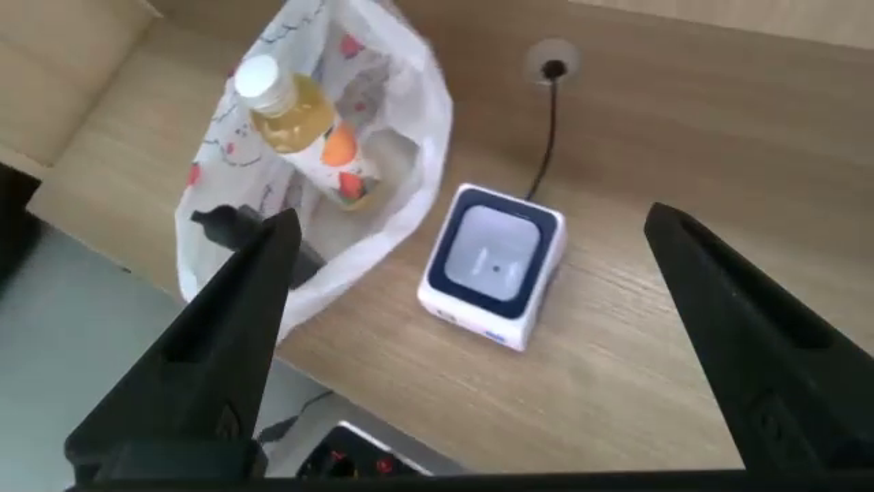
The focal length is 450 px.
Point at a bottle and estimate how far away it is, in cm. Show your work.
Pixel: (298, 123)
Edge pixels: (279, 153), (335, 107)
Apparent size = √((335 - 279)² + (153 - 107)²) = 72 px
Real size ≈ 5.7 cm
Distance = focal length × real size / apparent size = 450 × 5.7 / 72 = 35.6 cm
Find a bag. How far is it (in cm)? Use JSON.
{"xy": [344, 41], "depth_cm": 46.9}
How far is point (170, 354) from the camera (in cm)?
7.5
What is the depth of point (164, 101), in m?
0.59
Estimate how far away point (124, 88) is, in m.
0.61
